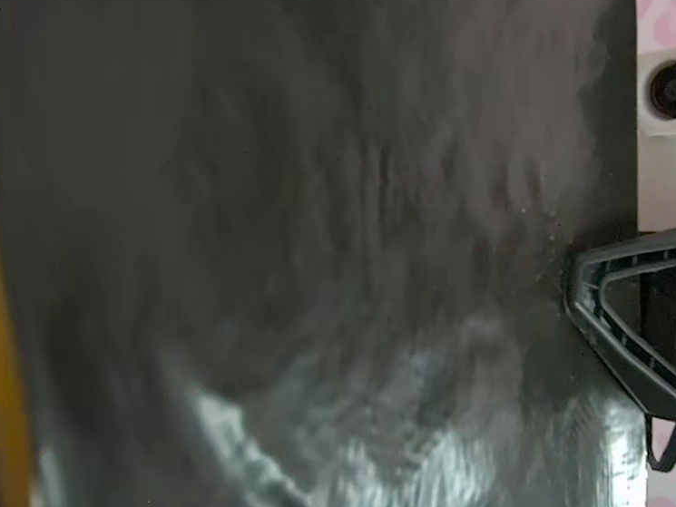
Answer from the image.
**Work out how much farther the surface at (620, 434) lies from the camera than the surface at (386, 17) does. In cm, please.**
10.5

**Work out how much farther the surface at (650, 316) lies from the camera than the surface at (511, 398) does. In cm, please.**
6.4

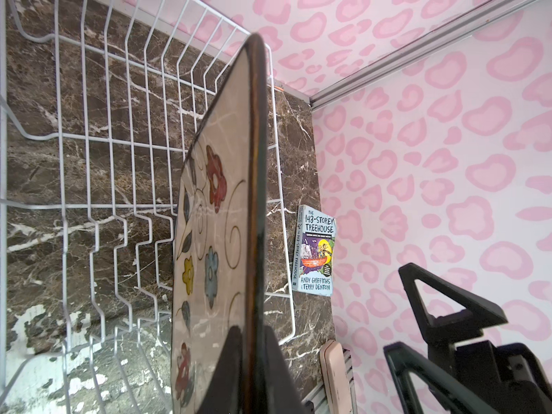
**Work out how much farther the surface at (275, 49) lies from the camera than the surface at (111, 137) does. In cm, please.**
23.1

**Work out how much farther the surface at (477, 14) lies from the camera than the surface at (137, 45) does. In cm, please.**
17.9

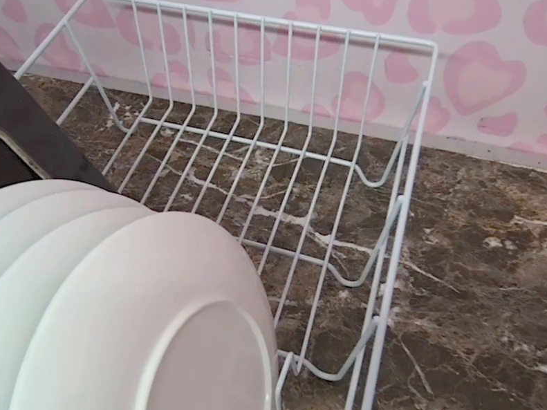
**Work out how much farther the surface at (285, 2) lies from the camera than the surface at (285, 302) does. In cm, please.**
8.9

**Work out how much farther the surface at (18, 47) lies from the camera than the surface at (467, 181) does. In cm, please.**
15.8

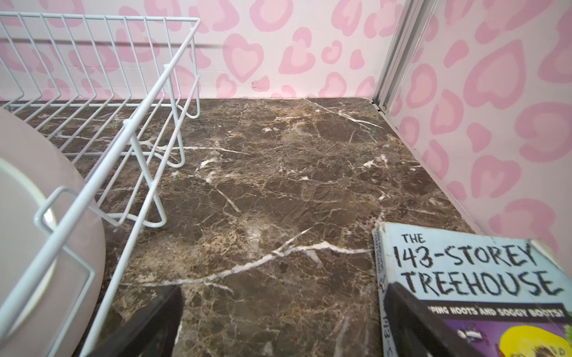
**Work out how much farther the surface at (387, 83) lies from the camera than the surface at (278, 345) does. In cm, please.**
28.0

